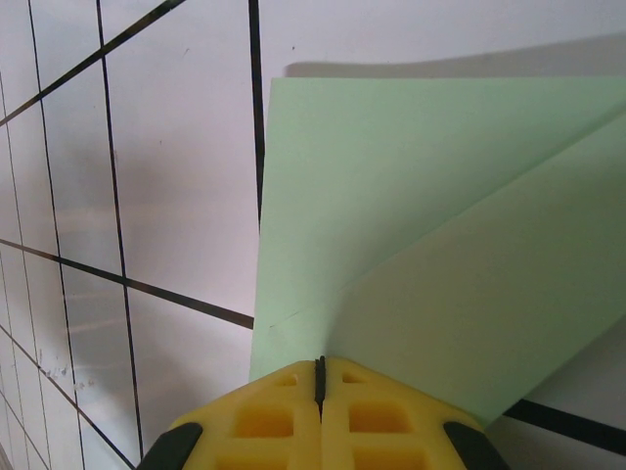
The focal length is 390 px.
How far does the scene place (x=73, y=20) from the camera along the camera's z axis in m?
0.181

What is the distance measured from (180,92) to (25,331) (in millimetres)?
328

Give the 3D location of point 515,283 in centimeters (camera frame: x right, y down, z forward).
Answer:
(3.3, 0.7, 6.3)

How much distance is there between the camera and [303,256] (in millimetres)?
94

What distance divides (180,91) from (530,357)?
0.399 feet

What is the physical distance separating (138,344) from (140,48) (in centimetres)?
12.3

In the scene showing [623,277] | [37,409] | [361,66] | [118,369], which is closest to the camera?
[623,277]

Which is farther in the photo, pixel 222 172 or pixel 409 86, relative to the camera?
pixel 222 172

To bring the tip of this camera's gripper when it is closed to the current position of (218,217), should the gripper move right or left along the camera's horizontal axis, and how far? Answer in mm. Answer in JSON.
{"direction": "left", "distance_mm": 31}

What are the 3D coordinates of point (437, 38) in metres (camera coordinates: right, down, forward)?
(0.022, -0.036, 0.068)

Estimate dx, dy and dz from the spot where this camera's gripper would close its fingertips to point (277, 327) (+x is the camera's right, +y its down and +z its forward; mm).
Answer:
(-12, -11, 10)

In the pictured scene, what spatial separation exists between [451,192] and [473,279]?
0.016 meters

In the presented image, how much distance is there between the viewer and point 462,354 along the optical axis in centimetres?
7.0

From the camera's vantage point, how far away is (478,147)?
0.210ft

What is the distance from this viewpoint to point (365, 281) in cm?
8.3

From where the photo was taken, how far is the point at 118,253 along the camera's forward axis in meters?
0.176

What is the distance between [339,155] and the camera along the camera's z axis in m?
0.083

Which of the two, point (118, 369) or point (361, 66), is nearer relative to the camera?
point (361, 66)

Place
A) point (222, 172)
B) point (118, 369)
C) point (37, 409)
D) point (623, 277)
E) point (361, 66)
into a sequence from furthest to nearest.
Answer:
point (37, 409) → point (118, 369) → point (222, 172) → point (361, 66) → point (623, 277)

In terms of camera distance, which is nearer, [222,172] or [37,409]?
[222,172]

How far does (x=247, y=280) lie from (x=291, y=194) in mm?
33

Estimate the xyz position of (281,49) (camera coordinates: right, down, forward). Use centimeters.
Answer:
(-0.8, -4.6, 9.4)

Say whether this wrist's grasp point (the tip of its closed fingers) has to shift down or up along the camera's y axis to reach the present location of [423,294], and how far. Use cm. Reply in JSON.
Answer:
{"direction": "up", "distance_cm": 2.4}

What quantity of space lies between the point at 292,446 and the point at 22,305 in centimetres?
38.2

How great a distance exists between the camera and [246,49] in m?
0.102

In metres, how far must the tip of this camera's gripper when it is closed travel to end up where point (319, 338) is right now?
0.010

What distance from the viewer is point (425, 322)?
0.244ft
